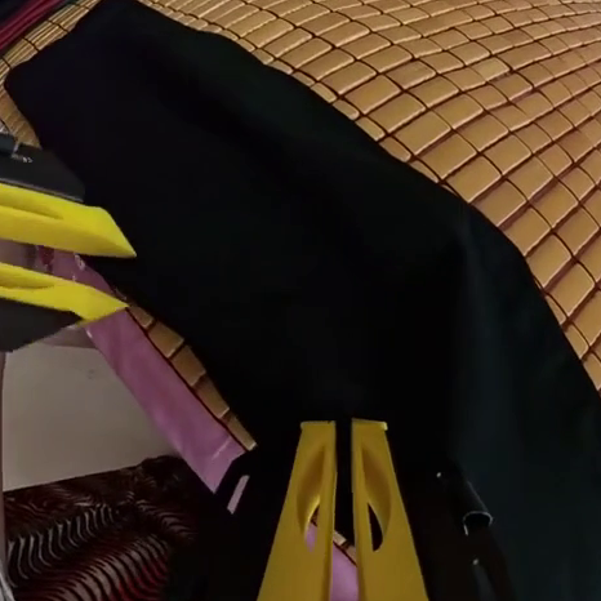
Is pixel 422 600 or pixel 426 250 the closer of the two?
pixel 422 600

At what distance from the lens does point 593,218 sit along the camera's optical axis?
0.189 metres

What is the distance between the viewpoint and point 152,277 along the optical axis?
190mm

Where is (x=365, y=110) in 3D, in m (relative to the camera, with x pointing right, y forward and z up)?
(0.036, 0.217, 0.121)

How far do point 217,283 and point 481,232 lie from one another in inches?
5.44

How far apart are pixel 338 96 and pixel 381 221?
10.3cm

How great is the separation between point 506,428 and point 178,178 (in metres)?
0.216

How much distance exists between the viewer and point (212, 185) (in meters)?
0.197

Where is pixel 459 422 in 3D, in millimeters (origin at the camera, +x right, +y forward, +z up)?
(72, 146, -52)

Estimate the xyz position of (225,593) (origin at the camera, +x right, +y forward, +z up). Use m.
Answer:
(-0.017, 0.053, -0.054)

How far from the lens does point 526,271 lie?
176 millimetres

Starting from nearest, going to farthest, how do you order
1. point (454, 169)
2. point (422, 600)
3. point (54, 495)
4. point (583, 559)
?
1. point (422, 600)
2. point (583, 559)
3. point (454, 169)
4. point (54, 495)

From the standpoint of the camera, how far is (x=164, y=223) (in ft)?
0.637

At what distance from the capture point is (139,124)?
21.8 centimetres

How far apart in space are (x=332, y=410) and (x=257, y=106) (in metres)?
0.177

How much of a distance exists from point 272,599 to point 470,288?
0.512 ft

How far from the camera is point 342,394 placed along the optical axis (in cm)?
15.9

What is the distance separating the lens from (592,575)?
0.114 m

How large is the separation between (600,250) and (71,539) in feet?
1.495

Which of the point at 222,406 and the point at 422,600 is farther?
the point at 222,406

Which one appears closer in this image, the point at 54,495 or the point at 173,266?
the point at 173,266

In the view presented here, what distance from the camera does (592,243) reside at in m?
0.183

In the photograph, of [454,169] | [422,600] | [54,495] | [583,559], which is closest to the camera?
[422,600]
